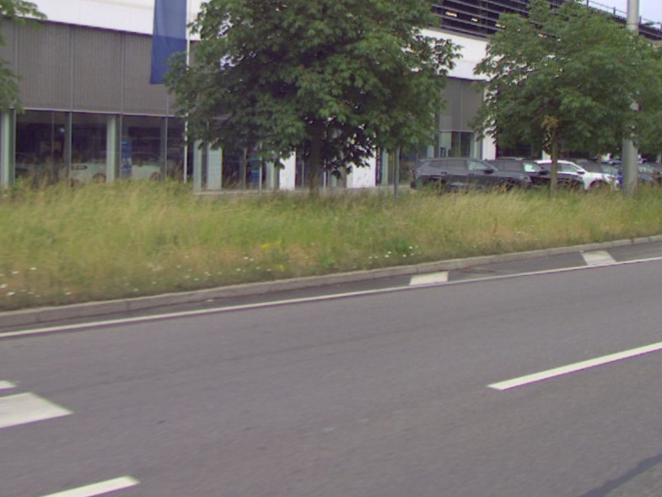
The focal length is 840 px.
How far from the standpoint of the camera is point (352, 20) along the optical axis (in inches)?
677

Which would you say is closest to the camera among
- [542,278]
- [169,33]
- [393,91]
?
[542,278]

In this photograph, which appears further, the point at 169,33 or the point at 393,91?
the point at 169,33

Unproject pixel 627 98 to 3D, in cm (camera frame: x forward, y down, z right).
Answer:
(2400, -394, 779)

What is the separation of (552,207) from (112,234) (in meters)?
14.4

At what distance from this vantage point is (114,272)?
31.5ft

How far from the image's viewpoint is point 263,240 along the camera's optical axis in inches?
483

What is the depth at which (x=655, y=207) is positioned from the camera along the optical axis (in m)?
23.6

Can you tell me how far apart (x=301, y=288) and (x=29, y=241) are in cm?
343

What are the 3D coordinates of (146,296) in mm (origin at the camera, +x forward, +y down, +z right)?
(8862, 508, -1972)

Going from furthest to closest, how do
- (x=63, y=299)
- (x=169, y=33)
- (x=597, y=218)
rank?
(x=169, y=33) → (x=597, y=218) → (x=63, y=299)

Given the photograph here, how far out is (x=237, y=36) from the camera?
17140mm

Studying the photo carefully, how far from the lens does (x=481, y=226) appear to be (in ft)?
52.6

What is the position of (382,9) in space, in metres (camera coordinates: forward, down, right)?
(17.87, -4.86, 1.08)

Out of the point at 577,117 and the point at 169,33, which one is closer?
the point at 169,33

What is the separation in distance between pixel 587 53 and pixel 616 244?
27.5 feet

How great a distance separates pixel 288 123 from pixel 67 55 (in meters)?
15.3

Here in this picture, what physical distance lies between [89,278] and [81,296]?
21.0 inches

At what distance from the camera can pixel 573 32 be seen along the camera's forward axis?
2500 cm

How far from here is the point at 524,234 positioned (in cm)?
1645

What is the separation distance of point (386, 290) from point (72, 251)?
386 cm

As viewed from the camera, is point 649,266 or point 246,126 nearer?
point 649,266

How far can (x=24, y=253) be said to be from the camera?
9291 millimetres
